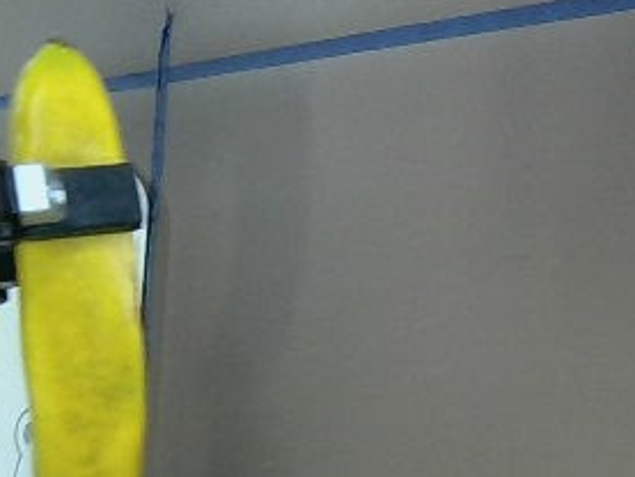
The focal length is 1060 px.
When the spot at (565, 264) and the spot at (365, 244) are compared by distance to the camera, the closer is the spot at (565, 264).
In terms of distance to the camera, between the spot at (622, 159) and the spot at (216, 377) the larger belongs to the spot at (216, 377).
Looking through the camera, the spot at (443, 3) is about 54 cm away.
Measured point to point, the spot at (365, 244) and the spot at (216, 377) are 13 cm apart.
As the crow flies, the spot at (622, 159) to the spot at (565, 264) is 5 cm.
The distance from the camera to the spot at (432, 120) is 53 cm.
